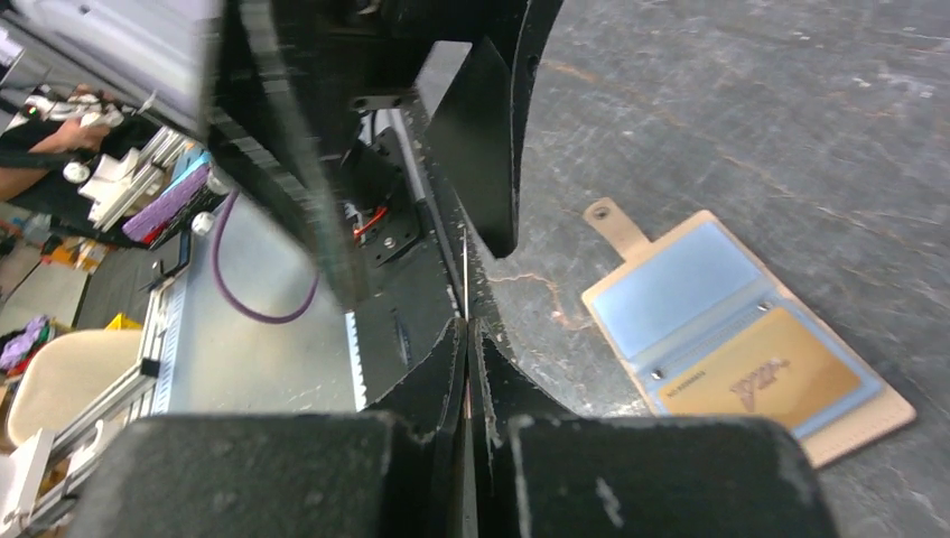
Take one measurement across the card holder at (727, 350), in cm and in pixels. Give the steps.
Physical span ≈ 20.8 cm
Edge pixels: (589, 222), (833, 458)
Span in pixels = √((833 − 589)² + (458 − 222)²) = 339 px
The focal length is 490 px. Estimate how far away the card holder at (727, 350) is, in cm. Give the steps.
Distance = focal length × physical span ÷ span in pixels = 490 × 20.8 ÷ 339 = 30.1 cm
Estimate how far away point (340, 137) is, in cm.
14.7
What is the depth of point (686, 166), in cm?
35.0
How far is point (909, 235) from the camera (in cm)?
25.5
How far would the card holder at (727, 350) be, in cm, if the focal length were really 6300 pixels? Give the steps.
Distance = focal length × physical span ÷ span in pixels = 6300 × 20.8 ÷ 339 = 386.5 cm
